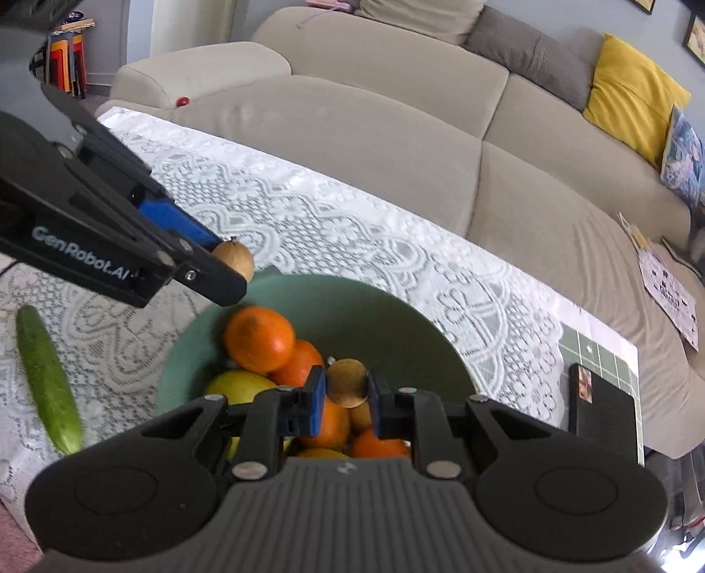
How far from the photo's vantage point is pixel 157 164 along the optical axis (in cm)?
43.2

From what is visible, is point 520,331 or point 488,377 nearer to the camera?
point 488,377

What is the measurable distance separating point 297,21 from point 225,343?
1309 mm

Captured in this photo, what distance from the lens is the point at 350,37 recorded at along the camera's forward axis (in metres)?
0.916

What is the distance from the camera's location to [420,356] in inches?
9.47

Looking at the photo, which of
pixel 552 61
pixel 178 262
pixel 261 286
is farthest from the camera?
pixel 552 61

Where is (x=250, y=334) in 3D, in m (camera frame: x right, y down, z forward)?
(-0.060, 0.023, 0.200)

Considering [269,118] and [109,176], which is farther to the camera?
[269,118]

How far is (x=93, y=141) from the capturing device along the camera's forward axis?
0.103m

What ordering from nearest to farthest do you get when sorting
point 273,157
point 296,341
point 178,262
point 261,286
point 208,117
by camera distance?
point 178,262
point 261,286
point 296,341
point 273,157
point 208,117

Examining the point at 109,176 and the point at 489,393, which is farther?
the point at 489,393

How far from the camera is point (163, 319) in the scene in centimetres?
27.2

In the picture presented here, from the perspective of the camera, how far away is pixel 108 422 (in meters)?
0.199

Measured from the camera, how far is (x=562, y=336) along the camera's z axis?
38.9 cm

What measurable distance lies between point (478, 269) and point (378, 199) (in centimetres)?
18.2

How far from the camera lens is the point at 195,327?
19.1 centimetres

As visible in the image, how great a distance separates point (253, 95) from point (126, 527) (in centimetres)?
87.8

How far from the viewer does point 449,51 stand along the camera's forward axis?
86.2 centimetres

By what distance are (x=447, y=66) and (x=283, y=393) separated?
1.177m

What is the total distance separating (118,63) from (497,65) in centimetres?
235.8

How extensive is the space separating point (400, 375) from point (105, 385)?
0.249 meters

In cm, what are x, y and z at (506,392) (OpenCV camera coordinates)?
(16.8, 10.0, 30.9)

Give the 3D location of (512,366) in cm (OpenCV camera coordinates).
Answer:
(18.5, 7.8, 33.3)
